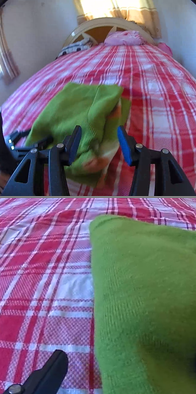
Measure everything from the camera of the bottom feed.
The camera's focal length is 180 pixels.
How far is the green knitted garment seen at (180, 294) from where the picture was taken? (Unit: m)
0.113 meters

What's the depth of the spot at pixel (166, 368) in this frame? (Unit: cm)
8.4 centimeters

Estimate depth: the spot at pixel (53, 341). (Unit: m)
0.141 meters

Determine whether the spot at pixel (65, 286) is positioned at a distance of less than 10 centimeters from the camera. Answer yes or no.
No

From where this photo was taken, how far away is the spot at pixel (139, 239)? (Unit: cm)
16.9 centimeters

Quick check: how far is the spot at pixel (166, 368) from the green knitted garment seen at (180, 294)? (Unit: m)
0.054 meters

